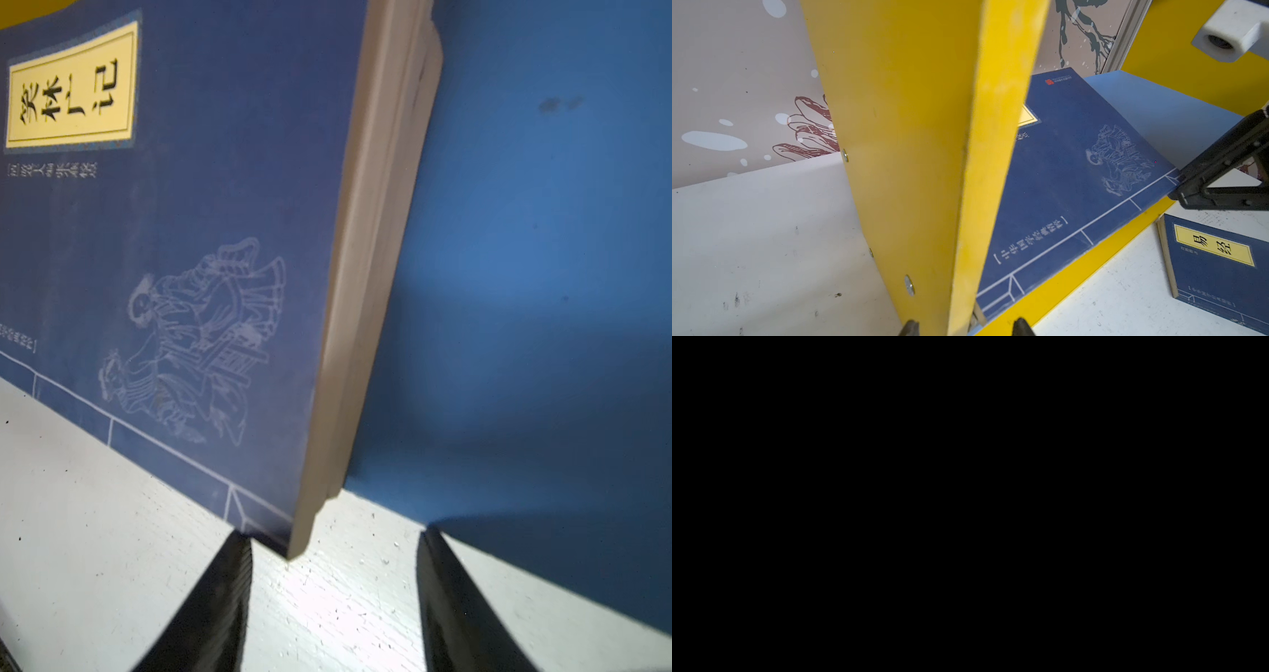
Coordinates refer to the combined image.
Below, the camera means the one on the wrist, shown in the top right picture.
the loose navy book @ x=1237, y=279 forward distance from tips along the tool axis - 16.5 centimeters.
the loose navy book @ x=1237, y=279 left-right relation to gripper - Right.
